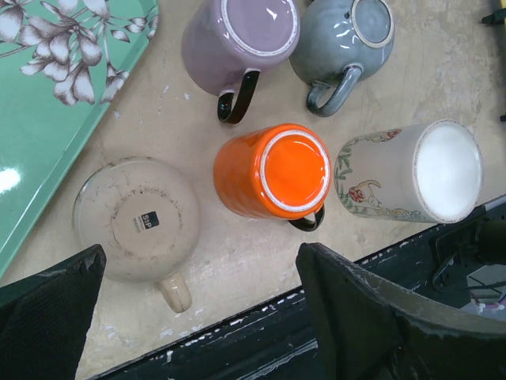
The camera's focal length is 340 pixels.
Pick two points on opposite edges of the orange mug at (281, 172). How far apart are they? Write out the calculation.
True size ~ 11.0 cm
Edge pixels: (216, 156), (328, 184)
Size in the image = sqrt((328 - 216)**2 + (184 - 156)**2) = 115 px
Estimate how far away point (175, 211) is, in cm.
24.5
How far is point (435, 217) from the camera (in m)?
0.320
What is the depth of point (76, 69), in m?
0.298
